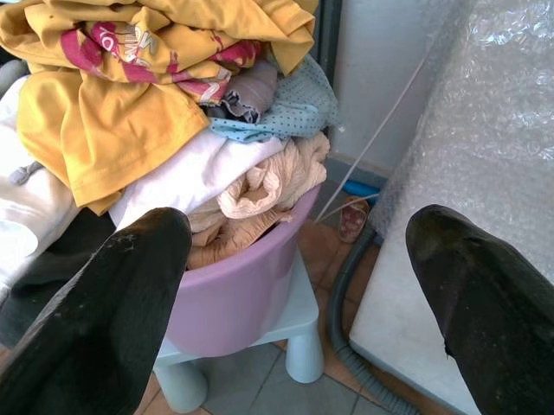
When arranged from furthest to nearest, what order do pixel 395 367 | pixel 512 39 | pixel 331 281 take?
pixel 331 281
pixel 395 367
pixel 512 39

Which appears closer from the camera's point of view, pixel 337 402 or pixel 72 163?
pixel 72 163

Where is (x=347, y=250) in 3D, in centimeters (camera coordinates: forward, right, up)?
(99.8, 19.1, -12.1)

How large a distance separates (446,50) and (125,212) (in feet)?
0.949

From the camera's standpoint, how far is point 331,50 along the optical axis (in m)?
0.886

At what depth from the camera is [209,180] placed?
0.279m

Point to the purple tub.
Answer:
(238, 299)

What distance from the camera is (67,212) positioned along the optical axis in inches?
10.87

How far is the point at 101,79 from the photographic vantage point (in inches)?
10.74

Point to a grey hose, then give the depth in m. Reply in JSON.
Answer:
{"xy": [337, 308], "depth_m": 0.876}

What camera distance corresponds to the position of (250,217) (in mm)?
306

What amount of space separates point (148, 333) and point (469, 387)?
0.226 feet

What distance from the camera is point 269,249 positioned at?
0.314 meters

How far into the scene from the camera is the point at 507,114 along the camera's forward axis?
261 millimetres

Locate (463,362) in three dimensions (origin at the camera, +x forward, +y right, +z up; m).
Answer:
(0.076, 0.040, -0.034)

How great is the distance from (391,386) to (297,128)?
2.337 ft

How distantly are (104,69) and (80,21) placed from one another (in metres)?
0.034

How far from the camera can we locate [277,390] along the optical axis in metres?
0.801

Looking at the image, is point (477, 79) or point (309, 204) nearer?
point (477, 79)
